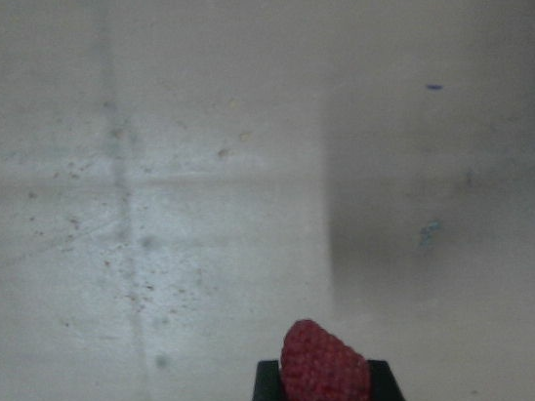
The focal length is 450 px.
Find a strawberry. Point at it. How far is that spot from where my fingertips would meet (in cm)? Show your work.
Where the fingertips would meet: at (322, 390), depth ≈ 16.0 cm
Strawberry: at (324, 375), depth ≈ 13.3 cm
Ahead = object depth - fingertip depth = 13.3 - 16.0 = -2.7 cm
Right of the fingertips ≈ -0.2 cm
Down from the fingertips ≈ -1.4 cm
Straight-line distance = √(ahead² + right² + down²) = √((-2.7)² + (-0.2)² + (-1.4)²) = 3.0 cm
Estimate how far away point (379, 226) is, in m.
0.20
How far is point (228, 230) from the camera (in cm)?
19.9
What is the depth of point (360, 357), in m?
0.15
